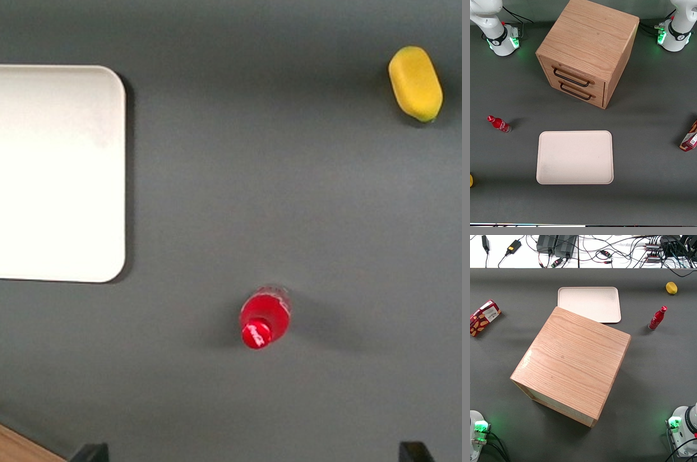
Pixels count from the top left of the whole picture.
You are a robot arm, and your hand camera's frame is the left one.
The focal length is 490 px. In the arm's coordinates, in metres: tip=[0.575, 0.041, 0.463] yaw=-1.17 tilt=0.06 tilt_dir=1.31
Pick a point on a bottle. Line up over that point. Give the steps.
Bottle: pixel (263, 321)
Where the gripper would land: (292, 289)
Offset right in the image ≈ -0.022 m
Offset up in the image ≈ -0.010 m
Image right, in the arm's axes = (cos(yaw), sin(yaw)) = (cos(-1.17), sin(-1.17)) = (0.390, -0.921)
Image up, in the arm's axes = (-sin(yaw), cos(yaw)) = (0.921, 0.390)
Move = offset right × image right + offset up × image up = -0.022 × (0.390, -0.921) + (-0.010) × (0.921, 0.390) = (-0.018, 0.016) m
New position = tip + move = (0.575, 0.041) + (-0.018, 0.016) = (0.557, 0.057) m
Distance to move = √((-0.018)² + 0.016²) = 0.024 m
Already lined up (within 0.02 m)? 0.024 ≥ 0.02, so no
